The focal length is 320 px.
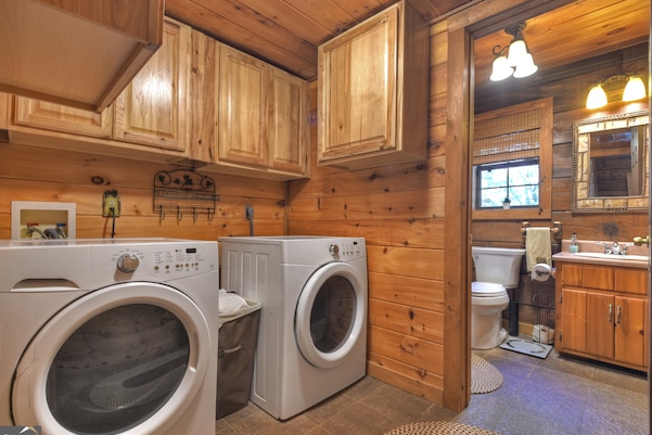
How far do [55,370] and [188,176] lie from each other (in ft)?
4.42

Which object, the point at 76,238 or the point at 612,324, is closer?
the point at 76,238

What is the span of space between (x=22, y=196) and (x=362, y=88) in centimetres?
179

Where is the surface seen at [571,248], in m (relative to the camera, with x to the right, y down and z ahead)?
(1.90, 0.24, 2.52)

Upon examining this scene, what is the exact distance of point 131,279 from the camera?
1021mm

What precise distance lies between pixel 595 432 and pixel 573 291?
3.42 ft

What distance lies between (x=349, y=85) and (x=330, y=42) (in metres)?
0.33

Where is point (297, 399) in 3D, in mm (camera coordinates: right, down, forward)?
(-144, 922, 1609)

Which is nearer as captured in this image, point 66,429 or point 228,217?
point 66,429

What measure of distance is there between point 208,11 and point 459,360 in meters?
2.27

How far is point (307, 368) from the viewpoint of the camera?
1647 mm

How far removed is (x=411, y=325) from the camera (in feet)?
6.12

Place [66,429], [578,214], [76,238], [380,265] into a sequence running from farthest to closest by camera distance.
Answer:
1. [578,214]
2. [380,265]
3. [76,238]
4. [66,429]

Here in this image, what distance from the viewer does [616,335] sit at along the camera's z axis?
2.14 m

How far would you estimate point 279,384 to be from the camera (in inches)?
62.0

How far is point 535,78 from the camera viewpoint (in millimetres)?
2761

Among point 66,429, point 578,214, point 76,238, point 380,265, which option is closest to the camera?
point 66,429

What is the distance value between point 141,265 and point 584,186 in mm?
3038

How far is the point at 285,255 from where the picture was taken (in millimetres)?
1554

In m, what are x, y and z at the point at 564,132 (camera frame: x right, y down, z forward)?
(1.94, -0.69, 2.65)

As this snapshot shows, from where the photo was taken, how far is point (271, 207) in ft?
8.34

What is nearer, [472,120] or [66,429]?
[66,429]

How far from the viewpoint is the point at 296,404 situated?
1.61 meters
